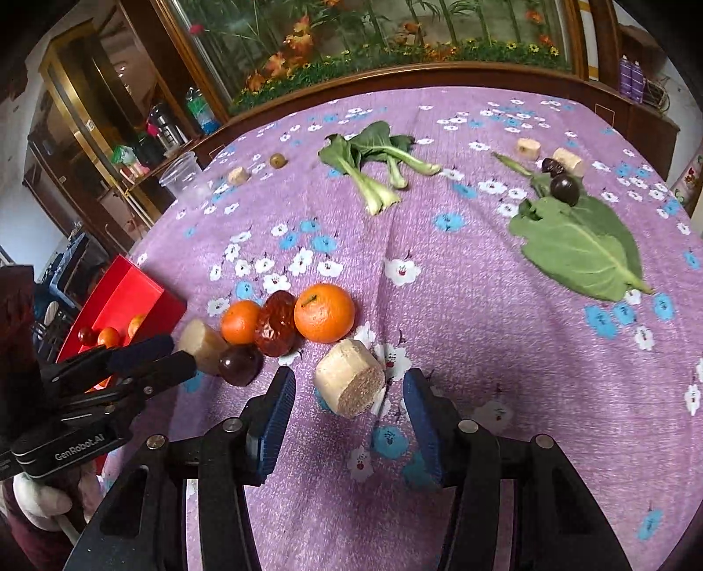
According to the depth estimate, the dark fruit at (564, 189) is 15.4 cm from the camera.
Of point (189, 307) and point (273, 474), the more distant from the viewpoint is point (189, 307).
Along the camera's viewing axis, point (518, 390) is 11.4 cm out.
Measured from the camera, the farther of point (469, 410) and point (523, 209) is point (523, 209).
